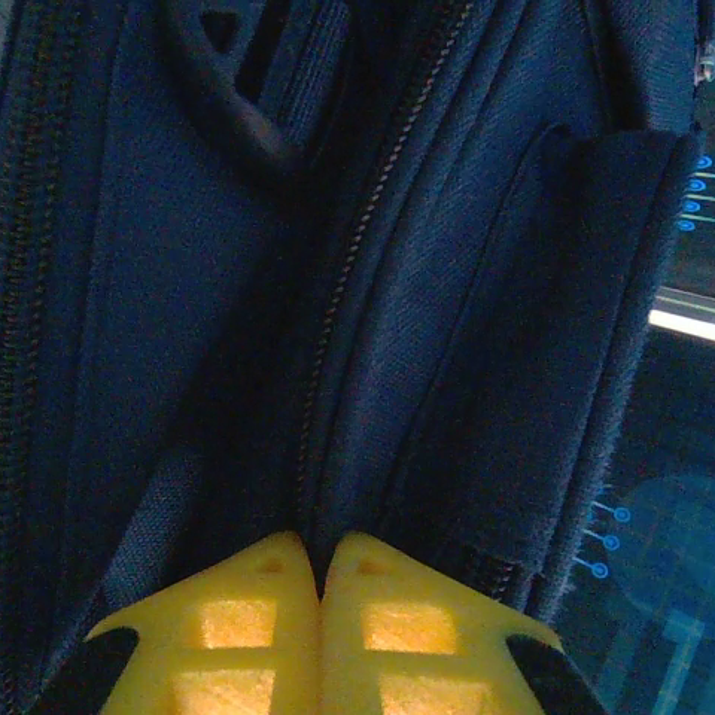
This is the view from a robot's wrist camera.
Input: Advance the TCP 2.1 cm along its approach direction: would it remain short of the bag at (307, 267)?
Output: yes
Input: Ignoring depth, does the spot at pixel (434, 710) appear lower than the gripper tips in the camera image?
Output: Yes.
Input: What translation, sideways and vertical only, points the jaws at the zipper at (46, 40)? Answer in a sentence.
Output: The move is 3.8 cm left and 7.6 cm up.
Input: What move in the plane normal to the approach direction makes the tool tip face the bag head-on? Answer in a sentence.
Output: Move 0.3 cm left and 3.8 cm up to align with the bag.
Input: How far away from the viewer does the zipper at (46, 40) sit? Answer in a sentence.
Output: That's 7.7 cm.
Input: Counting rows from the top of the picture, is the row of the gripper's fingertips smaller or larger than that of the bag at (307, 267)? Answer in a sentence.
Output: The row number is larger for the gripper's fingertips.
